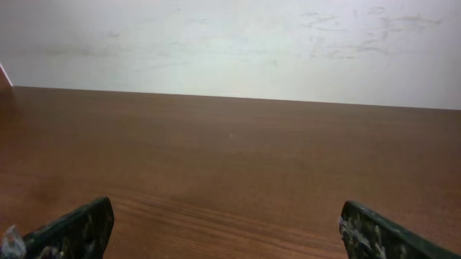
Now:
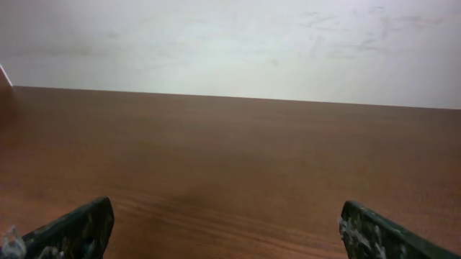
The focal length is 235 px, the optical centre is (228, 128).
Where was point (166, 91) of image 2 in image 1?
[166, 91]
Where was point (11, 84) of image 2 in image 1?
[12, 84]
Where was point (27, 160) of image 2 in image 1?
[27, 160]
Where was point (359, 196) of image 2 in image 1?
[359, 197]
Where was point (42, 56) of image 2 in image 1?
[42, 56]
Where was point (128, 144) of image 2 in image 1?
[128, 144]
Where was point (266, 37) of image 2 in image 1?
[267, 37]
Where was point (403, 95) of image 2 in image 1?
[403, 95]
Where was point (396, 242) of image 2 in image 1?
on the gripper
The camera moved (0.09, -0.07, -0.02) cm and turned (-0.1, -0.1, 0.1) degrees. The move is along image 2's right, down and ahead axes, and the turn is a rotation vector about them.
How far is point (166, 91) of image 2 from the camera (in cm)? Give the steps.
Same point in image 1: (166, 91)
Lens distortion: small
Without the rotation = (166, 91) rotated by (0.1, 0.1, -0.1) degrees = (166, 91)
Disparity in x = 166 − 166 = 0 px, too small to triangulate
Depth by eye ≈ 70.4 cm
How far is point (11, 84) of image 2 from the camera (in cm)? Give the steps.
Same point in image 1: (12, 84)
Lens distortion: small
Without the rotation = (12, 84) rotated by (0.1, 0.1, -0.1) degrees = (13, 84)
Disparity in x = 13 − 11 = 2 px, too small to triangulate
Depth by eye ≈ 87.5 cm
